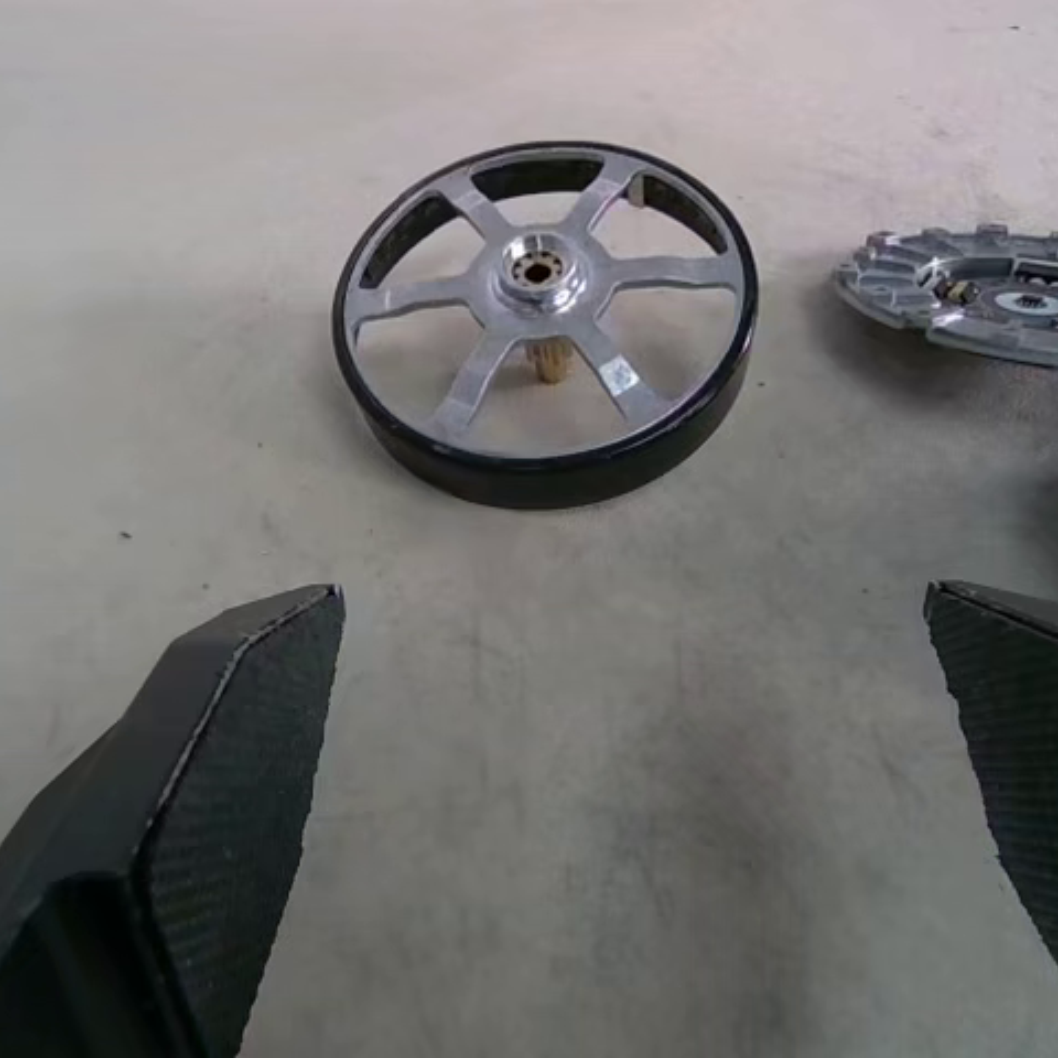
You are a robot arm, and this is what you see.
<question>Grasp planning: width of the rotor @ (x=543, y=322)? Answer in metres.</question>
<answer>roughly 0.074 m</answer>
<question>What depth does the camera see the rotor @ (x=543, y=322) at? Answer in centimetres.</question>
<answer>roughly 14.7 cm</answer>
